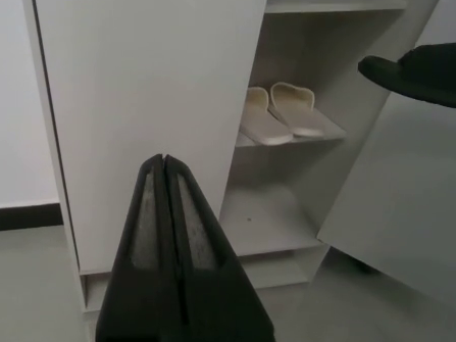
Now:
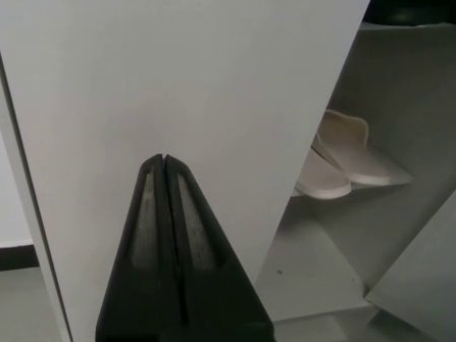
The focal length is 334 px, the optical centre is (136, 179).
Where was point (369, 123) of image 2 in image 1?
[315, 92]
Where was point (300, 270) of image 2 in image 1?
[265, 217]
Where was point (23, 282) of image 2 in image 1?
[34, 236]
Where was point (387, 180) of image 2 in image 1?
[323, 132]
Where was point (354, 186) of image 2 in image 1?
[297, 138]
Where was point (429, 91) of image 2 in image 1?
[353, 62]
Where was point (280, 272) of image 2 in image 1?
[247, 219]
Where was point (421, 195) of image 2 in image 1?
[351, 145]
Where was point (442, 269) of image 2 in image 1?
[368, 204]
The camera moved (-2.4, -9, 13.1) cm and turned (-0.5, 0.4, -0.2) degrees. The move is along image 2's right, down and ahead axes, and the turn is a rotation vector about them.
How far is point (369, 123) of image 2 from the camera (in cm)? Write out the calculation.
Match in image 1: (315, 92)
Lens distortion: small
Without the rotation = (315, 92) rotated by (0.5, -0.4, 0.2) degrees = (313, 90)
Parallax in x = 313 - 369 = -56 px
Pixels from centre = 313 - 136 = 177 px
Depth = (focal length · move right - pixels from centre · move ahead) / parallax = (334 · (-2.4) - 177 · 13.1) / (-56) = (-801.6 - 2318.7) / (-56) = -3120.3 / (-56) = 55.7 cm
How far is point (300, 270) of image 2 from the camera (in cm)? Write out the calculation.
Match in image 1: (265, 217)
Lens distortion: small
Without the rotation = (265, 217) rotated by (0.5, -0.4, 0.2) degrees = (262, 214)
Parallax in y = 214 - 270 = -56 px
Pixels from centre = 214 - 179 = 35 px
Depth = (focal length · move down - pixels from centre · move ahead) / parallax = (334 · (-9) - 35 · 13.1) / (-56) = (-3006 - 458.5) / (-56) = -3464.5 / (-56) = 61.9 cm
